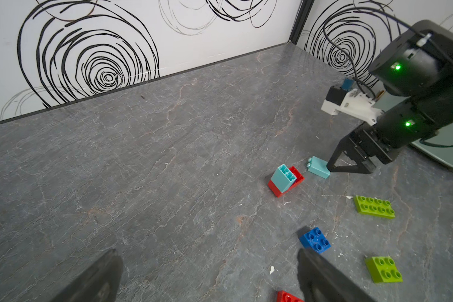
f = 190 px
Is the measured width of the light blue block at pixel column 282, row 178 below 2.4 cm?
A: No B: Yes
=> A
Pick the light blue block at pixel column 282, row 178 as your reference: is the small lime brick at pixel column 382, row 267 to the left or to the right in the frame?
A: left B: right
=> B
Is the light blue block at pixel column 282, row 178 located up or down from the small lime brick at pixel column 382, row 267, as seen in the picture?
A: down B: up
=> B
